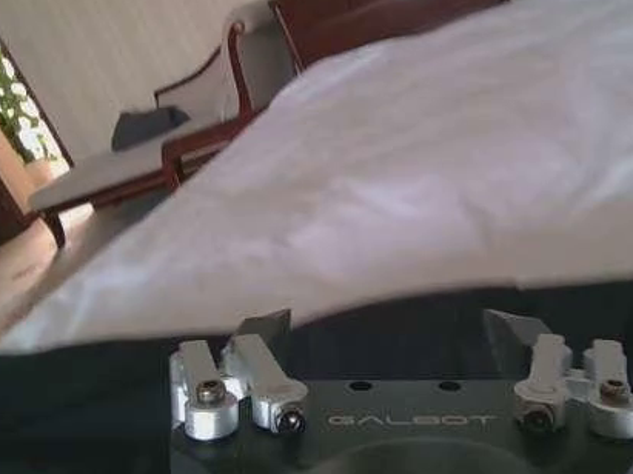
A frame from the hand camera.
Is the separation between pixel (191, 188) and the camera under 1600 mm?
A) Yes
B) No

A)

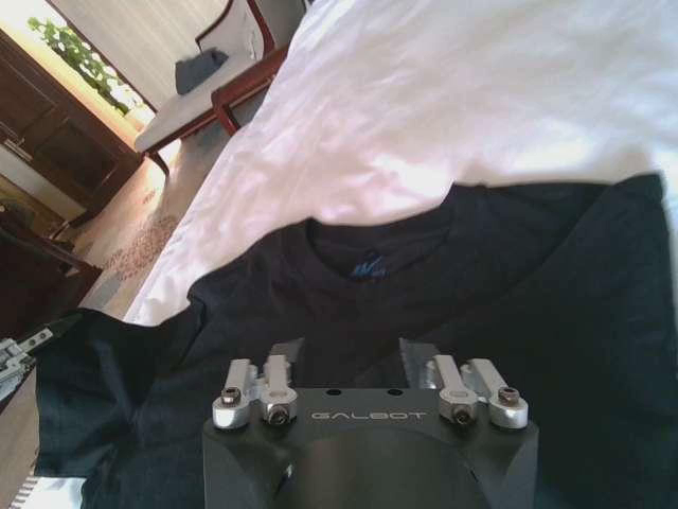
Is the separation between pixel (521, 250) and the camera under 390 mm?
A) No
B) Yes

B)

